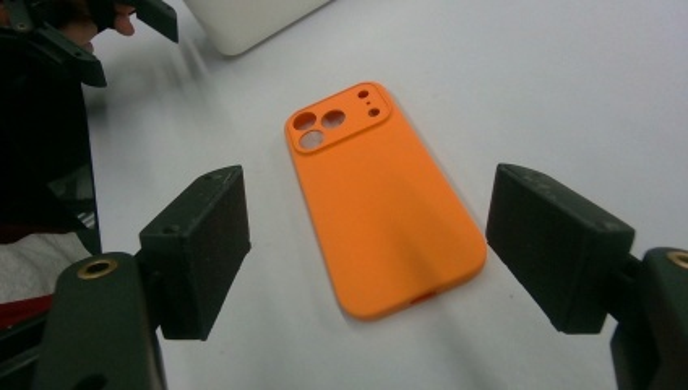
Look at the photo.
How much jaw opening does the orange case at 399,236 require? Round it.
3 inches
